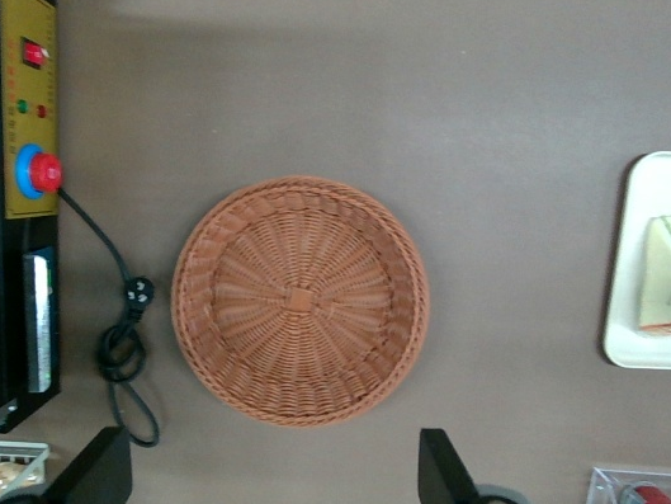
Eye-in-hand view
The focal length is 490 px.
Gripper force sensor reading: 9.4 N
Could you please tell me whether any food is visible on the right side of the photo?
Yes, there is.
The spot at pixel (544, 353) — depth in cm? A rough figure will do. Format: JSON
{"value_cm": 63}
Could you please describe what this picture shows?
A round woven basket sits on a grey surface, with a control panel with a red button and a coiled black cable on the left, a white tray holding food on the right, and parts of containers and dark gripper fingers along the bottom.
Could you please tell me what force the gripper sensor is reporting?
9.4 N
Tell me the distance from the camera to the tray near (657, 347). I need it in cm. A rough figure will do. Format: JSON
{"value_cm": 63}
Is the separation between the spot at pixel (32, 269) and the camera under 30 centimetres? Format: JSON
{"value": false}
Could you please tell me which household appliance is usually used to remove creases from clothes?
An iron
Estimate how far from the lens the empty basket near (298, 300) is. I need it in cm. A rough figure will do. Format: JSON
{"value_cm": 59}
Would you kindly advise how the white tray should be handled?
Keep it level while lifting so that what's on it doesn't slide off.
